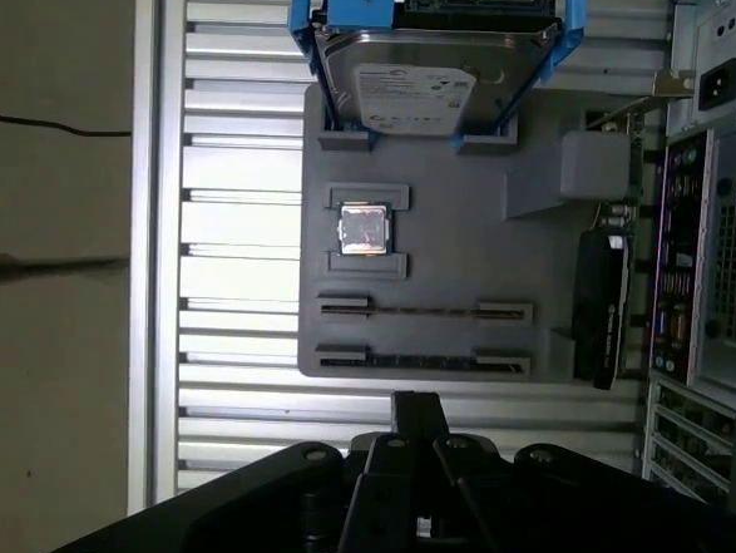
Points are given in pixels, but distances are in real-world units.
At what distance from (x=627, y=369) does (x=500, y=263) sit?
12.3 cm

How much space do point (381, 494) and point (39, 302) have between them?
1.35 metres

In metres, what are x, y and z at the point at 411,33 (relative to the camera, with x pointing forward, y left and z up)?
(0.197, -0.018, 0.098)

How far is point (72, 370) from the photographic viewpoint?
119.6cm

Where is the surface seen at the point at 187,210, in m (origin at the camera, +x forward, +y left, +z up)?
(0.357, 0.129, 0.048)

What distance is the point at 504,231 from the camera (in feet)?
1.13

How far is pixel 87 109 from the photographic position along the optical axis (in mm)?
1175

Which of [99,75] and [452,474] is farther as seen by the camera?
[99,75]

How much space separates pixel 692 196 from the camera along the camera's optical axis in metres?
0.30

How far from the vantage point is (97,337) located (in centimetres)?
118.8

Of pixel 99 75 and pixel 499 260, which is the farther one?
pixel 99 75

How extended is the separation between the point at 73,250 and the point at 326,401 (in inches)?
42.40

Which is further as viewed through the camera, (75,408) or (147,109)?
(75,408)

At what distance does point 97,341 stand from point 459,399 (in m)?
1.09

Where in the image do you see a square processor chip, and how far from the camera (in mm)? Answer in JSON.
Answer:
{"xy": [364, 230], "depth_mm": 335}

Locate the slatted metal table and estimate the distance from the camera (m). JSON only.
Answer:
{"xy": [231, 131], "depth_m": 0.354}

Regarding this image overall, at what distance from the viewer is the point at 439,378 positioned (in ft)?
1.15

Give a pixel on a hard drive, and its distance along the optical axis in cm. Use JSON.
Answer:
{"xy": [436, 72], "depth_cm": 22.7}

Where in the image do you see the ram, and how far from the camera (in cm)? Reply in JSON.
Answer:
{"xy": [424, 361], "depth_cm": 34.8}

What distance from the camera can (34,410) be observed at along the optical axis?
1.21 meters

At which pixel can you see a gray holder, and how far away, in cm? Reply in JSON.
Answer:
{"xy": [480, 243], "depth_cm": 34.4}

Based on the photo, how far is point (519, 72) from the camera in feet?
0.74
